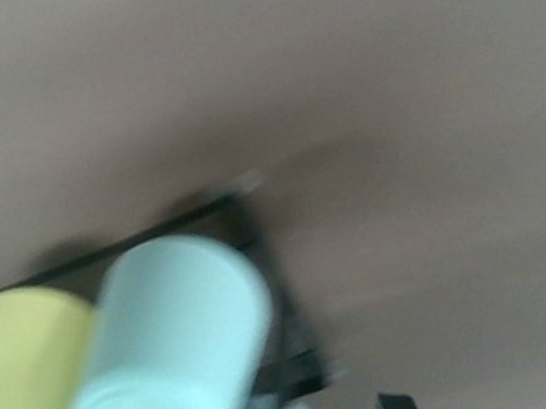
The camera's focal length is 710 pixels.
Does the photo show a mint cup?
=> yes
